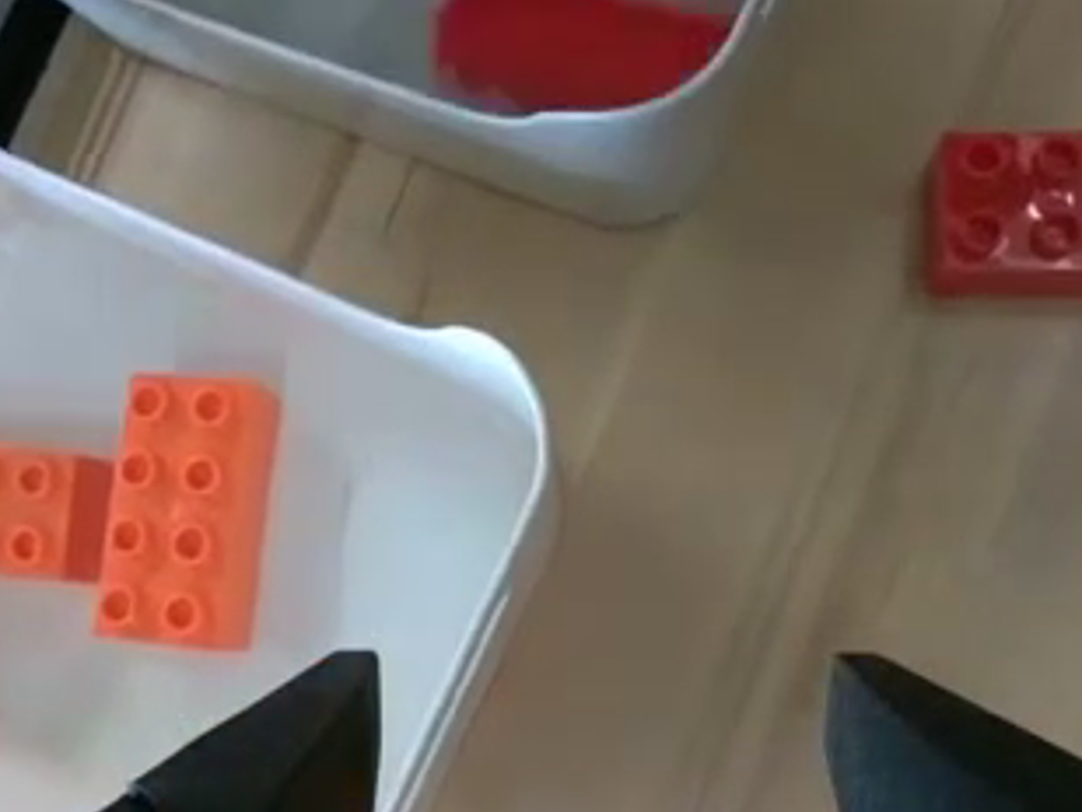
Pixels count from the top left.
Query: The red block seen at (1076, 211) is not as close as the orange block seen at (187, 509) to which side edge of the photo, left or right?
Result: Left.
Query: For a vector drawn from the red block seen at (1076, 211) to the orange block seen at (187, 509) in image coordinates, does its horizontal component point right or left?
Result: Left.
